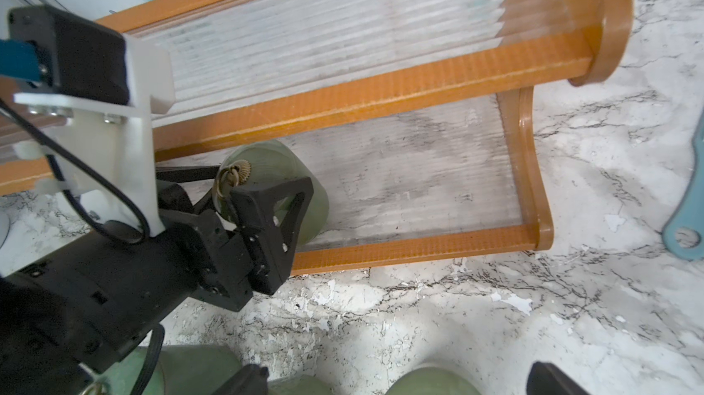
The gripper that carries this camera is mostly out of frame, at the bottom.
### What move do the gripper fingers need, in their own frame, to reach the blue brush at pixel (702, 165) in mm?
267 right; 23 up; 175 forward

